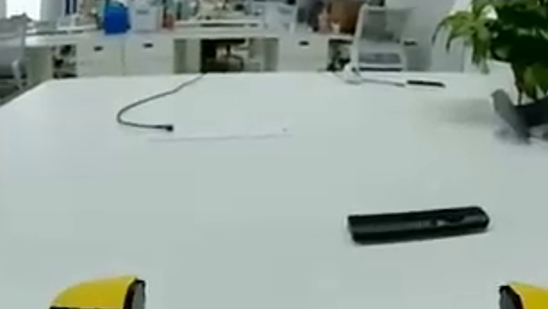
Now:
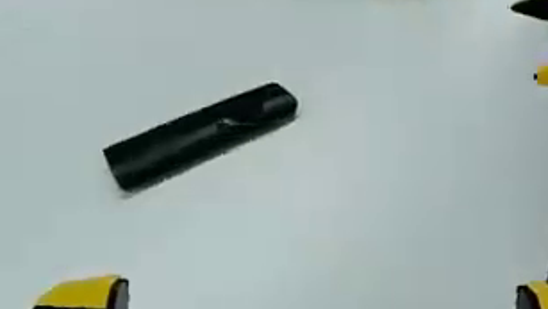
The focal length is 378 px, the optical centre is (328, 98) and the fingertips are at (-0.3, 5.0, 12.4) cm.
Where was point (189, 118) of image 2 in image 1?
[413, 213]
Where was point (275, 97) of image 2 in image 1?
[473, 215]
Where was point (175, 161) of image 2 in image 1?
[398, 235]
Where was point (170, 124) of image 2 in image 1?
[399, 214]
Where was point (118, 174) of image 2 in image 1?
[356, 232]
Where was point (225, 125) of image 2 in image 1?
[437, 223]
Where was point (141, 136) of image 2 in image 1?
[377, 215]
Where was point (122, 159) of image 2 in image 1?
[360, 224]
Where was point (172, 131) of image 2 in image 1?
[399, 217]
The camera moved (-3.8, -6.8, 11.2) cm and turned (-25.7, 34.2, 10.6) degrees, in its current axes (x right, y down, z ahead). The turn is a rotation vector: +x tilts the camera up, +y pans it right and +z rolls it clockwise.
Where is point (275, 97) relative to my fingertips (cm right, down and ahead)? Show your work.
Same point in image 1: (473, 215)
Lens distortion: too large to triangulate
Depth ≈ 29.9 cm
Right of the camera = (x - centre x) × depth / focal length = (275 - 328) × 29.9 / 378 = -4.2 cm
Down from the camera = (y - centre y) × depth / focal length = (97 - 98) × 29.9 / 378 = -0.1 cm
Offset = (right, down, depth) - fingertips = (-4.2, -0.1, 29.9) - (-0.3, 5.0, 12.4) = (-3.9, -5.1, 17.5) cm
Is that point where the fingertips would close? no
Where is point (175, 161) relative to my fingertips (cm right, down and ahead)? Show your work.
Same point in image 1: (398, 235)
Lens distortion: significant, but it mostly cancels in the depth
Corrected for the turn = (398, 235) rotated by (25.7, -34.2, -10.6) degrees = (170, 65)
Disparity in y = 65 - 161 = -96 px
Pixels from centre = 65 - 98 = -33 px
Depth = (focal length × move down - pixels from centre × move ahead) / disparity = (378 × (-6.8) - (-33) × 11.2) / (-96) = (-2570.4 - (-369.6)) / (-96) = -2200.8 / (-96) = 22.9 cm
Right of the camera ≈ -9.9 cm
Down from the camera ≈ 4.1 cm
Offset = (right, down, depth) - fingertips = (-9.9, 4.1, 22.9) - (-0.3, 5.0, 12.4) = (-9.6, -0.9, 10.5) cm
Is that point where the fingertips would close? no
